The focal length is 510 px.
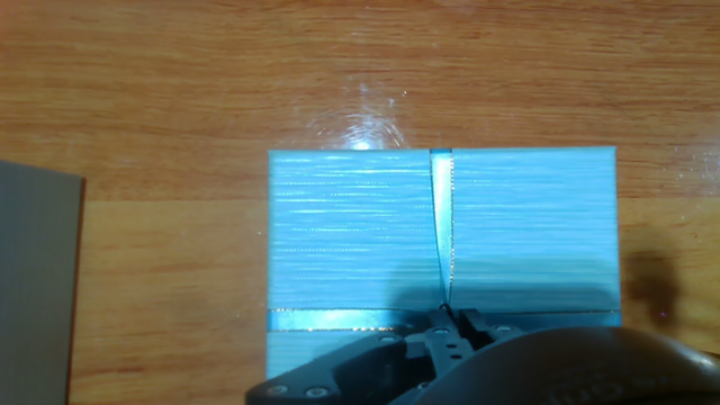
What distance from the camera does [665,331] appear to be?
250mm

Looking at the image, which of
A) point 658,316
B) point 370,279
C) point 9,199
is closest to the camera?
point 370,279

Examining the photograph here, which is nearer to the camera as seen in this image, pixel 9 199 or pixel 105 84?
pixel 9 199

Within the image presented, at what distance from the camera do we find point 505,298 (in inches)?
6.54

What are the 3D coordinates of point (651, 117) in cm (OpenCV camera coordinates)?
(14.3, -4.4, 25.6)

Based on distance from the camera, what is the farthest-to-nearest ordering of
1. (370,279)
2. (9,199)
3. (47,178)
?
(47,178) → (9,199) → (370,279)

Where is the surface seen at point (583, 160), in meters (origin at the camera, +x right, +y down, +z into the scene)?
(0.071, -0.015, 0.169)

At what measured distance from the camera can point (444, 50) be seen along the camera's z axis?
259mm

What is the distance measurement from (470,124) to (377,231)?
0.370ft

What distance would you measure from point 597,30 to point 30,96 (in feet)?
0.95

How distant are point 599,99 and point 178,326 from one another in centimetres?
23.9

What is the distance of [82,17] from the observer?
26.3 cm

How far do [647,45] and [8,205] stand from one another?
0.989 feet

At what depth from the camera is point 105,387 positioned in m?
0.25

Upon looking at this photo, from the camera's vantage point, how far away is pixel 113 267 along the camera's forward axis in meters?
0.26

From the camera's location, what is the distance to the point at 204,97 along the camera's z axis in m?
0.26

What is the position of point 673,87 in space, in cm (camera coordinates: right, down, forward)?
(15.4, -5.9, 25.7)

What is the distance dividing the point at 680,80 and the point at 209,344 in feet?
0.89

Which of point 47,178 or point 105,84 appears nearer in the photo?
point 47,178

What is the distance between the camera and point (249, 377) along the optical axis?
0.25 metres

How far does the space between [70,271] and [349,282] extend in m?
0.16

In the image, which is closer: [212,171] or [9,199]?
[9,199]

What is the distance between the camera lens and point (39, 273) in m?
0.23
